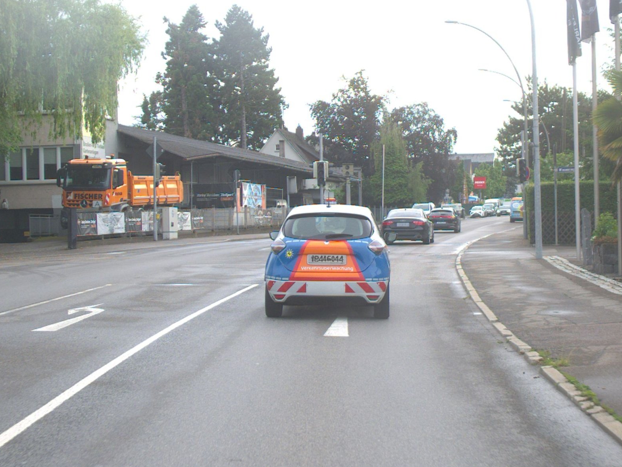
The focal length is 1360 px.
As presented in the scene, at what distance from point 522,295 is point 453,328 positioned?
525 centimetres

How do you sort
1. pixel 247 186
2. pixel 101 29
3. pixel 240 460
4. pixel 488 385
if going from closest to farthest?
1. pixel 240 460
2. pixel 488 385
3. pixel 101 29
4. pixel 247 186

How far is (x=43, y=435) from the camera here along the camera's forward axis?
8629 mm

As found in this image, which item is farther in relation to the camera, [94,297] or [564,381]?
[94,297]

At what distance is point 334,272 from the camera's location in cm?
1755

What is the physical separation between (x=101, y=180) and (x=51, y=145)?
27.8 ft

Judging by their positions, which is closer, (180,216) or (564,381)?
(564,381)

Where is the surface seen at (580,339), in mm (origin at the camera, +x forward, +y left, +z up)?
(14357, -2837, -1109)

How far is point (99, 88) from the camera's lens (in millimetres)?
49706

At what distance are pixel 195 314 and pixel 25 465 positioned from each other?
33.6ft

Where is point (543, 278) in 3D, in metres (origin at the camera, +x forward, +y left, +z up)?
(25.46, -4.34, -0.83)

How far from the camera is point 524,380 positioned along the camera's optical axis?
38.5 feet

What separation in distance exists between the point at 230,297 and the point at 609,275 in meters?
8.04

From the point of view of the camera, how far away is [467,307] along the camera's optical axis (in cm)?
1987

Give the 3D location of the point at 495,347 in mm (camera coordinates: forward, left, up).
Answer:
(14384, -1950, -1195)

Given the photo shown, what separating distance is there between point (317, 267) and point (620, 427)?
28.9ft

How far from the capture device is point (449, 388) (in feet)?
37.1

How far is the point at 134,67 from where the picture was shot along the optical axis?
51.6 meters

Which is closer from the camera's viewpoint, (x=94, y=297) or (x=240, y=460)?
(x=240, y=460)

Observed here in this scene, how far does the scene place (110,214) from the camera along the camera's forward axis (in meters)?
50.5

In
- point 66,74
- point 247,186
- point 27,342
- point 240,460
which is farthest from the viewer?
point 247,186

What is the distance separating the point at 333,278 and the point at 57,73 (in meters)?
32.8

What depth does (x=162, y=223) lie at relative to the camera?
56.2m
